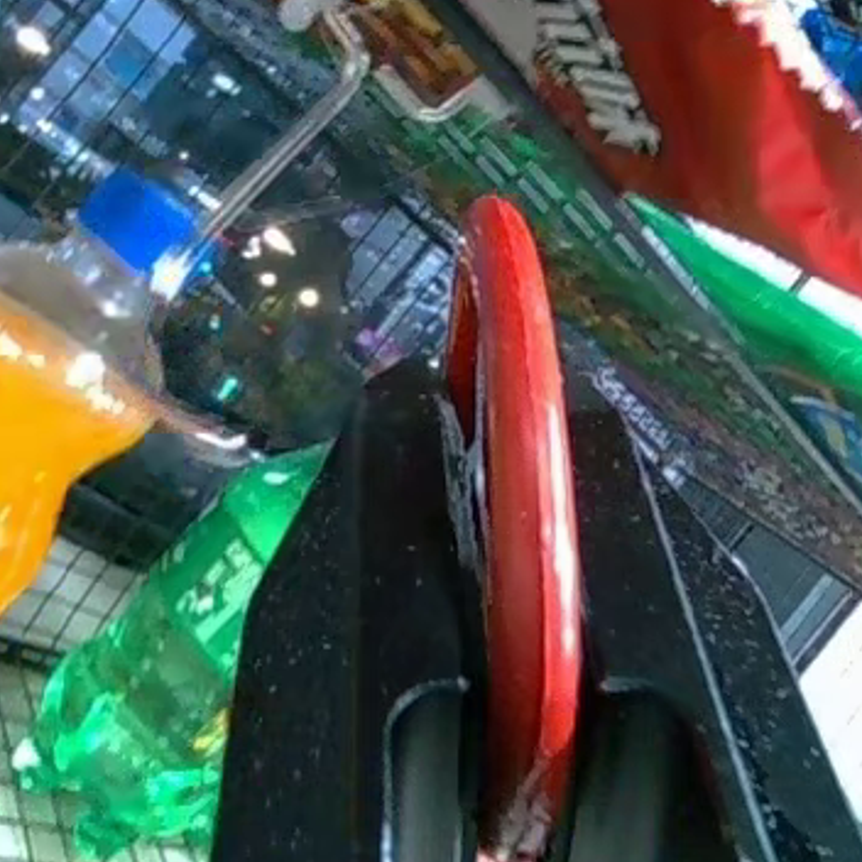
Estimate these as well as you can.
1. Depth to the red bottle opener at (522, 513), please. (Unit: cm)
6.1 cm
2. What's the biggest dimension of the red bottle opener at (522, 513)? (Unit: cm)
4.4 cm
